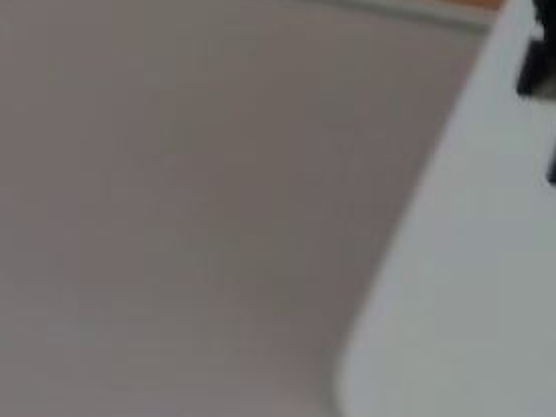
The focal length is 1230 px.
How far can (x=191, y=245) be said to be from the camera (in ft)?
2.551

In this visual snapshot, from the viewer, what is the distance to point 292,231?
0.837 metres

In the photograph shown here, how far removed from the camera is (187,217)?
802mm

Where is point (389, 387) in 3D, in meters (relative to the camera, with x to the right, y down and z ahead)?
(0.058, 0.093, 0.644)

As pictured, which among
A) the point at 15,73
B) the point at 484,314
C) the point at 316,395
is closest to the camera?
the point at 484,314

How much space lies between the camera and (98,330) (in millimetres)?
670

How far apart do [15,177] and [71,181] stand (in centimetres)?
3.9

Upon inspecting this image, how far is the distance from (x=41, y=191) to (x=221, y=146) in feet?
0.584

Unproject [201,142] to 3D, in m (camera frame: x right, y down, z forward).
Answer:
(-0.055, -0.047, 0.884)

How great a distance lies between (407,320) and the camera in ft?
2.085

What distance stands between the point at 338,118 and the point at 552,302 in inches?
18.64

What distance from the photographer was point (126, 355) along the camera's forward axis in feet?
2.177

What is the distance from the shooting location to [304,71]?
104.0cm

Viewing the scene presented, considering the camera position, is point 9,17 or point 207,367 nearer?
point 207,367

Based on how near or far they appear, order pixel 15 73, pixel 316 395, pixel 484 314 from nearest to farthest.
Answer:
pixel 484 314 → pixel 316 395 → pixel 15 73

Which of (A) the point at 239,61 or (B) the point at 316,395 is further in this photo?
(A) the point at 239,61

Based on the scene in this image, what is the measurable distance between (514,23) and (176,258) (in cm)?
26.7

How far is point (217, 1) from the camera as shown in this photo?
3.514 feet

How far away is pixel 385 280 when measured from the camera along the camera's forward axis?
0.660 m

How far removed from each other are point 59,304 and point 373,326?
173 mm

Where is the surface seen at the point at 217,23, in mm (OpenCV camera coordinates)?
(-51, -155, 1043)

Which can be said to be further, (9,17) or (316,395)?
(9,17)

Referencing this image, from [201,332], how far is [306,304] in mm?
91
